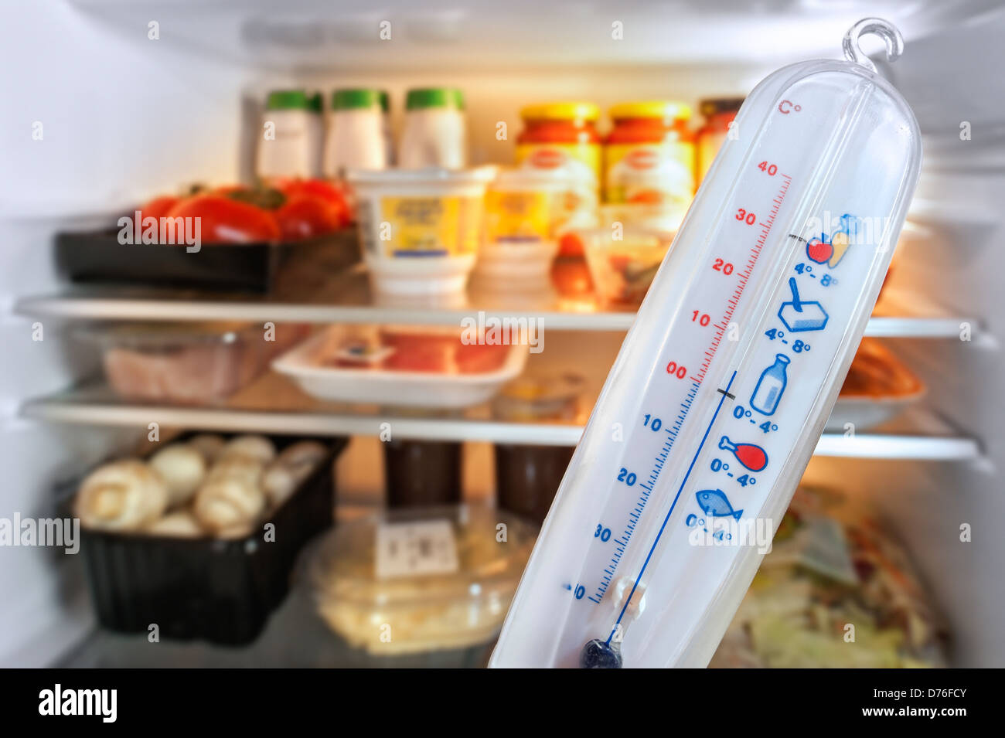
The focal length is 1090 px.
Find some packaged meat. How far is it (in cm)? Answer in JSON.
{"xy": [403, 365], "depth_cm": 73.0}
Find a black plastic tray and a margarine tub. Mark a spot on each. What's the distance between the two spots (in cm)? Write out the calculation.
Black plastic tray: pixel (185, 264), depth ≈ 69.2 cm
Margarine tub: pixel (420, 226), depth ≈ 70.3 cm
Gap in the image plane ≈ 15.1 cm
Depth gap = 70.3 − 69.2 = 1.1 cm
Straight-line distance = √(gap in the image plane² + depth gap²) = √(15.1² + 1.1²) = 15.1 cm
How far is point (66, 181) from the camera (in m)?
0.711
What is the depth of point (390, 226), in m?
0.704
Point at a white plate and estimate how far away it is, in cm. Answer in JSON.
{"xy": [395, 379], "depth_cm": 70.3}
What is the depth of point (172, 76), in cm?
81.2
